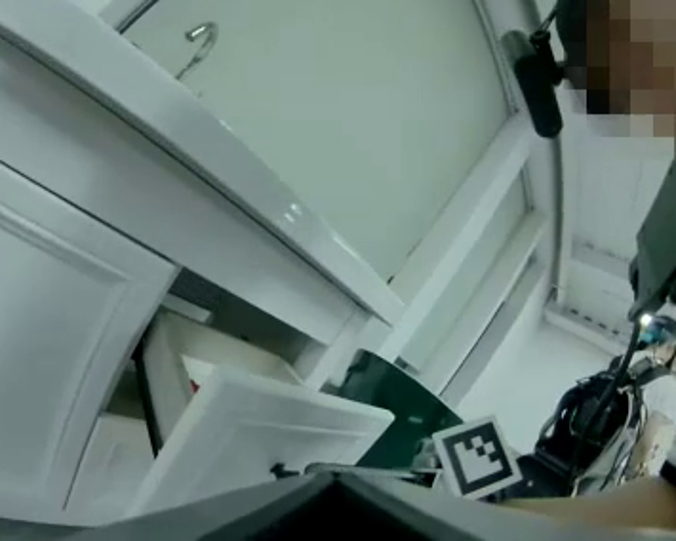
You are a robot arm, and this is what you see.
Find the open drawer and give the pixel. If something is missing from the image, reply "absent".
[258, 429]
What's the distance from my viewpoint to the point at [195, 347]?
By my estimate, the point at [195, 347] is 40 cm from the camera.
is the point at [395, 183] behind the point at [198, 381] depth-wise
Yep.
